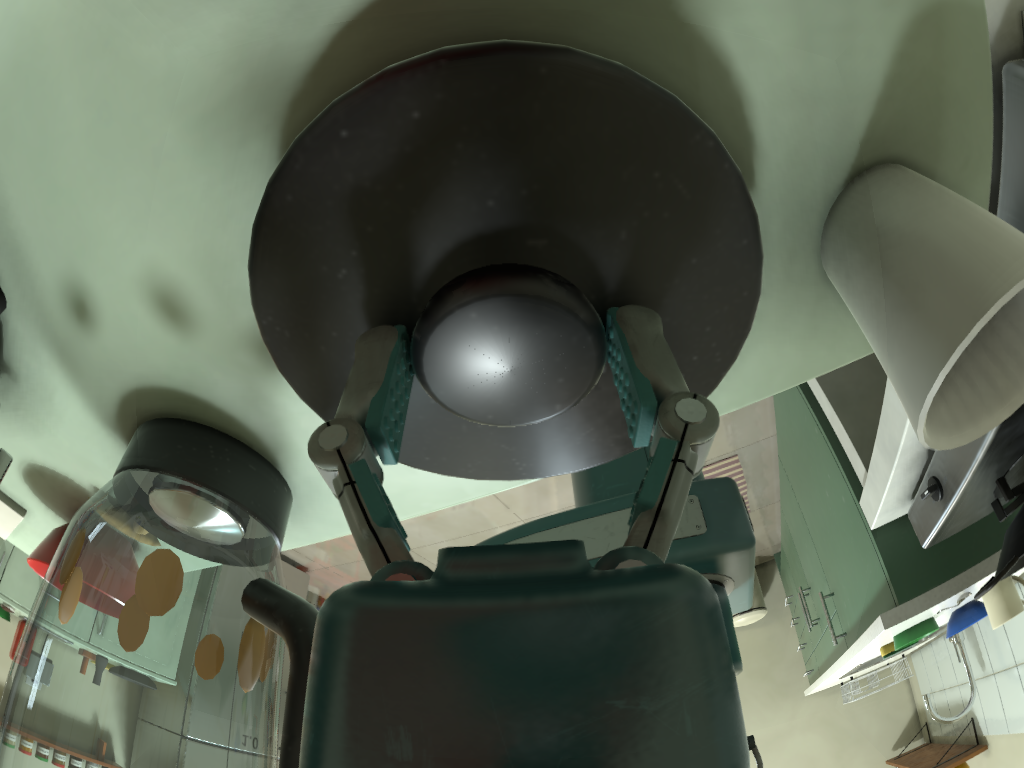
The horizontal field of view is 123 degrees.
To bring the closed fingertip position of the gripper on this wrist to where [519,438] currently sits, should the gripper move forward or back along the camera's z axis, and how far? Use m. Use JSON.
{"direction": "forward", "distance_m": 0.039}

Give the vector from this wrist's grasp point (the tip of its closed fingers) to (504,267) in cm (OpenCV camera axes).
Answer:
(-0.1, -1.9, -1.3)

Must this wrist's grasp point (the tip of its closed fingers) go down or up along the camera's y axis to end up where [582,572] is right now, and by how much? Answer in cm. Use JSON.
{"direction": "down", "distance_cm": 3.3}

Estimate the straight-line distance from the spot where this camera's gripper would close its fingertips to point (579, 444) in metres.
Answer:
0.057

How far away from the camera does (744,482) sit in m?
1.851

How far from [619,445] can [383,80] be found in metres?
0.134

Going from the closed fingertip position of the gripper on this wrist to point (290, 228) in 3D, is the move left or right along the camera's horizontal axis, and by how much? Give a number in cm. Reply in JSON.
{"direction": "left", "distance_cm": 5.2}

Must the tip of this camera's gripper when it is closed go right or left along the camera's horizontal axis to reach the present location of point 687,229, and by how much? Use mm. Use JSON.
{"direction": "right", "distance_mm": 43}

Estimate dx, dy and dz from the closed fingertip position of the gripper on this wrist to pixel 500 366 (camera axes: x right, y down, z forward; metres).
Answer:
(-0.002, 0.003, -0.003)

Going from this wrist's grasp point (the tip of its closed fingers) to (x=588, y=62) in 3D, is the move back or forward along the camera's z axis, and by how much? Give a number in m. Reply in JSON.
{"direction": "back", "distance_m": 0.040}

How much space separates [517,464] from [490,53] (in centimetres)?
13.2

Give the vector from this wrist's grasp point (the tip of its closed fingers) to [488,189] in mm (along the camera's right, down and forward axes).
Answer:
(-4, -35, -22)

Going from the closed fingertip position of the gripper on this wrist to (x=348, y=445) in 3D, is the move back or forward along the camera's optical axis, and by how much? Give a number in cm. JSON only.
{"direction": "back", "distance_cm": 2.8}

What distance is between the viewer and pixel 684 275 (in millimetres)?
115

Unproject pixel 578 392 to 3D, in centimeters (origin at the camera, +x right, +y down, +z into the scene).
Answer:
(1.8, 0.2, 12.6)

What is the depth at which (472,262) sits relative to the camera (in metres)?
0.109

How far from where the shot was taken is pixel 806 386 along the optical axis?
0.915m

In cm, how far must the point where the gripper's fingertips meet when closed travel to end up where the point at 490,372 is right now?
0.7

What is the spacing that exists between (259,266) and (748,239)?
0.413ft

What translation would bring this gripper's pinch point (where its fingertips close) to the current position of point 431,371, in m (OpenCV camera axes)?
(-0.019, 0.004, -0.001)
